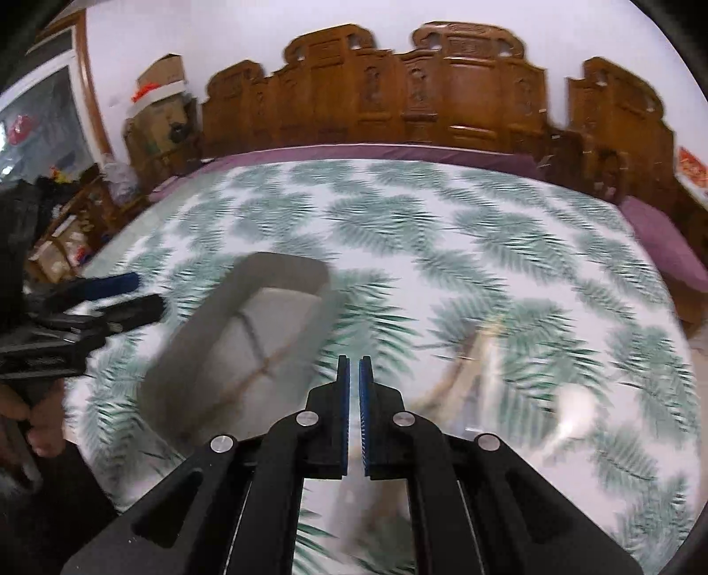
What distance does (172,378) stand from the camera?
214mm

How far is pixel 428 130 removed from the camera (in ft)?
3.34

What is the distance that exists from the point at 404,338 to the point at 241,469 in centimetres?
20.4

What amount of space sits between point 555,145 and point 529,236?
732mm

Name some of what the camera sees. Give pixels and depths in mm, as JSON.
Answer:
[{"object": "palm-leaf tablecloth", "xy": [443, 230], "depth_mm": 365}]

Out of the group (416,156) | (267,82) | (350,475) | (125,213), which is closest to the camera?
(350,475)

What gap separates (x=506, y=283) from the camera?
0.28 metres

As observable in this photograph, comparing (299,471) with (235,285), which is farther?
(235,285)

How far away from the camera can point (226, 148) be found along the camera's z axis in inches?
58.71

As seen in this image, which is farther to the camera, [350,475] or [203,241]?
[203,241]

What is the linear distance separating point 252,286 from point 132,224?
0.72 m

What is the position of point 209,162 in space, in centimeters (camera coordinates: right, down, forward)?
(-94.9, -90.2, 147.4)

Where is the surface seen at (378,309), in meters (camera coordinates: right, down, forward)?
(0.027, 0.012, 0.278)

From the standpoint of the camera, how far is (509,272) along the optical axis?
291mm

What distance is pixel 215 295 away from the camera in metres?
0.26

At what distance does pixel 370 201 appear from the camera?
0.45 meters

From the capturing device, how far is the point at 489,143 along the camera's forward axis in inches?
36.52

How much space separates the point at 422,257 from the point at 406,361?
14.8 cm
